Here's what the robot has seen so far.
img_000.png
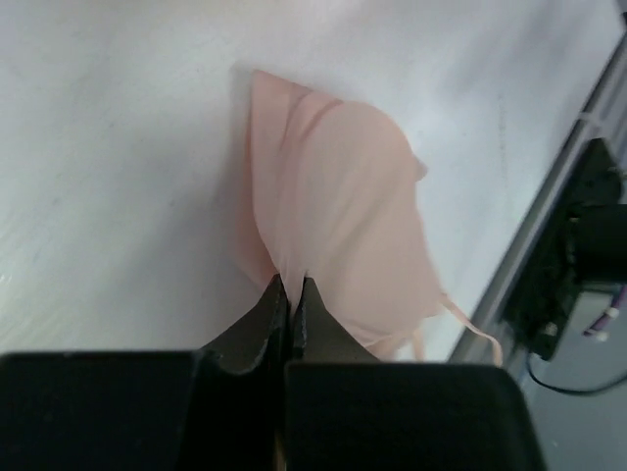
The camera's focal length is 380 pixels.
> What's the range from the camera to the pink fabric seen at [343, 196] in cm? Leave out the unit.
19.0
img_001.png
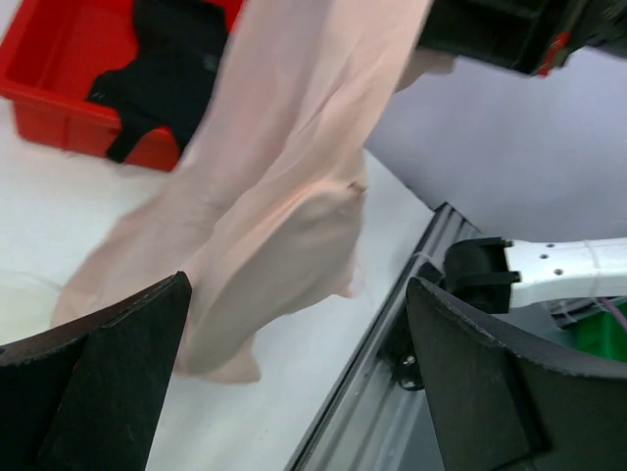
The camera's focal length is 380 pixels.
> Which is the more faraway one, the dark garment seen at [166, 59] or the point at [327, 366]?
dark garment seen at [166, 59]
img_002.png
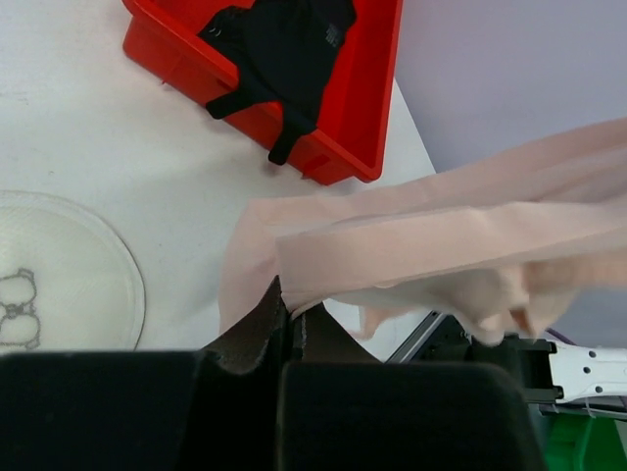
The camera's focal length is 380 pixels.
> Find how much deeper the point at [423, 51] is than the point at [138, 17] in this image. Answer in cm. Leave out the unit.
35.9
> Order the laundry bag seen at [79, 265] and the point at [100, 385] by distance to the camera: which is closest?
point at [100, 385]
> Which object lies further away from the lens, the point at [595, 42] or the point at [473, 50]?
point at [473, 50]
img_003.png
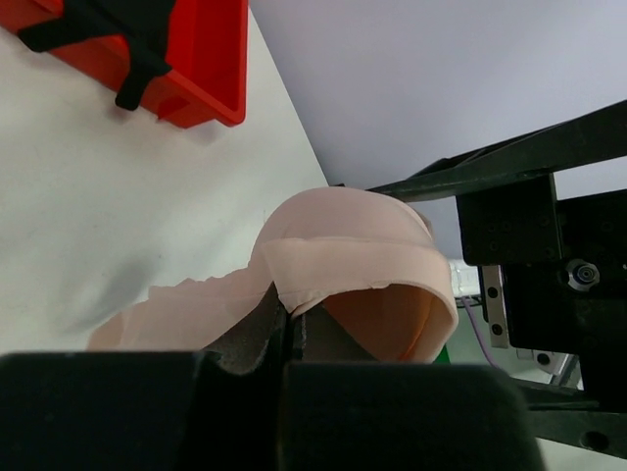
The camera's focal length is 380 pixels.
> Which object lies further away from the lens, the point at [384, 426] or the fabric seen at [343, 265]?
fabric seen at [343, 265]
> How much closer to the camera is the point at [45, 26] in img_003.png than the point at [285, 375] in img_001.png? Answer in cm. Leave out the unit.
12.5
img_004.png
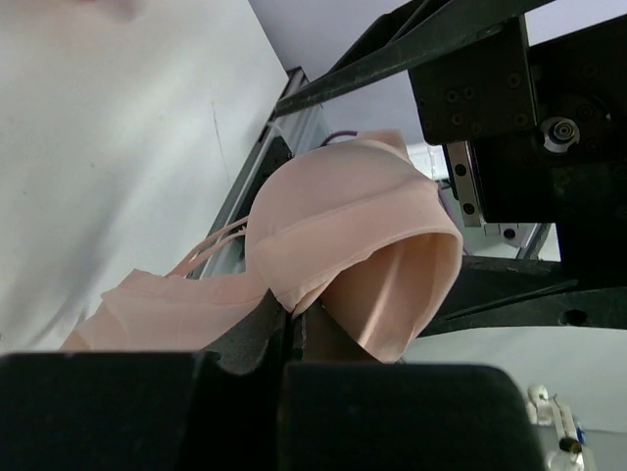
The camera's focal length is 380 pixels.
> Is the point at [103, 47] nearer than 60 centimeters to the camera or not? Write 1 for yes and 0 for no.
1
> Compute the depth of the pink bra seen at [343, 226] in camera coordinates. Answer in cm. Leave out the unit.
10.5
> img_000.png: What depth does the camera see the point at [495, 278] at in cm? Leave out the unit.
27.8
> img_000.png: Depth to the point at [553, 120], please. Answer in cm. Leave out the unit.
31.1
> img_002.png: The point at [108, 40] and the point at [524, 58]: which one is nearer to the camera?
point at [108, 40]
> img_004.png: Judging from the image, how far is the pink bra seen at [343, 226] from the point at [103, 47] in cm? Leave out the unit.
35.7
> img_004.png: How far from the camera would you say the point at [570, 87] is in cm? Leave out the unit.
14.4
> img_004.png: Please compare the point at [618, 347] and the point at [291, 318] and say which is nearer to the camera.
point at [291, 318]
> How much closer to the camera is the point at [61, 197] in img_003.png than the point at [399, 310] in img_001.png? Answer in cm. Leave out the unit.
20.4
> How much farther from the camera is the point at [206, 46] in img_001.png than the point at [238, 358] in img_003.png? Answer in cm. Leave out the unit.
48.9
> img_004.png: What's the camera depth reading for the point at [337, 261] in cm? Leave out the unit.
10.4
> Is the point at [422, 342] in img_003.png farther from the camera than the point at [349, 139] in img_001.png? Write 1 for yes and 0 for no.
1
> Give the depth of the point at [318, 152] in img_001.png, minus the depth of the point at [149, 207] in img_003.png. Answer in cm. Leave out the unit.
-25.5
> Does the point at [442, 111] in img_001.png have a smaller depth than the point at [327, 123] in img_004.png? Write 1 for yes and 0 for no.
1
